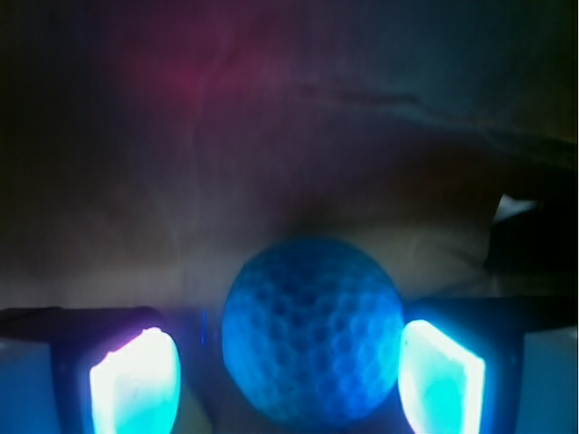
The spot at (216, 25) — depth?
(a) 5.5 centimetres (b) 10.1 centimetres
b
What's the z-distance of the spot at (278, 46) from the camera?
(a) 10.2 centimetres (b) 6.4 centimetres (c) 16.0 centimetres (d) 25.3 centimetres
a
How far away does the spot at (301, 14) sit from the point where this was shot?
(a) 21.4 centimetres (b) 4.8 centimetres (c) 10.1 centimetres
c
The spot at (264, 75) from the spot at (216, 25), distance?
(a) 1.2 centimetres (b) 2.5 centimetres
b
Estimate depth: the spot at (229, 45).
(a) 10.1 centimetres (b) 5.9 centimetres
a
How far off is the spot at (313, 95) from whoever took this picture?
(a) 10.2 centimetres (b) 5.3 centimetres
a
